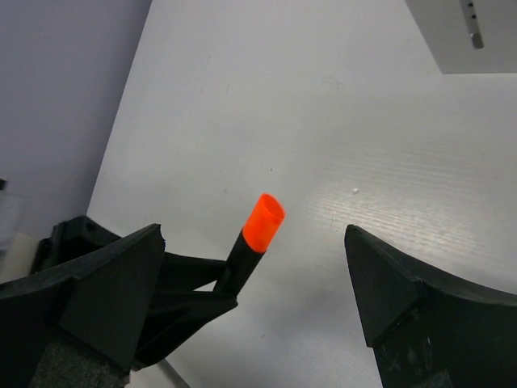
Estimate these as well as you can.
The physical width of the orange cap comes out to 2.1 cm.
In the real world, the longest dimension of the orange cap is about 3.6 cm.
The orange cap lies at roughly 21.0 cm from the camera.
